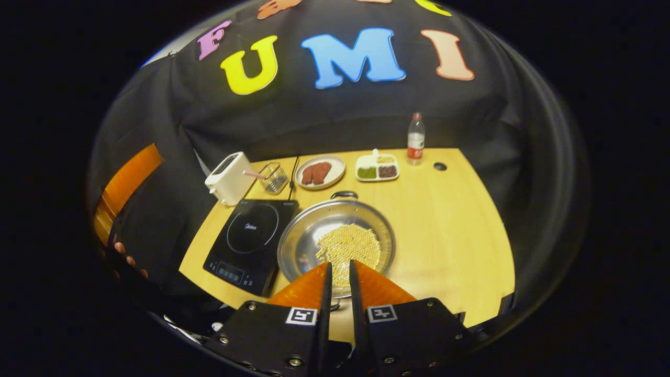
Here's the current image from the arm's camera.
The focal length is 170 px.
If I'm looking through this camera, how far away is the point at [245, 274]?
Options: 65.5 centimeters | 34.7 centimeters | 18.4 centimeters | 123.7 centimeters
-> 34.7 centimeters
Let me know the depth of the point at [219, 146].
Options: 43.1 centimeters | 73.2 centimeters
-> 73.2 centimeters
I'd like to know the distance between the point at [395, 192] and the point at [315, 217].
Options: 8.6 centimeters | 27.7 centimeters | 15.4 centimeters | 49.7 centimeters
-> 27.7 centimeters
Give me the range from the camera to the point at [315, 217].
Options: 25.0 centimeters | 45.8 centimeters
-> 45.8 centimeters
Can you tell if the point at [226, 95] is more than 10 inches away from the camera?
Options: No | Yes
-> Yes
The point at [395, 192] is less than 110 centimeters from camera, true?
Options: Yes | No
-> Yes
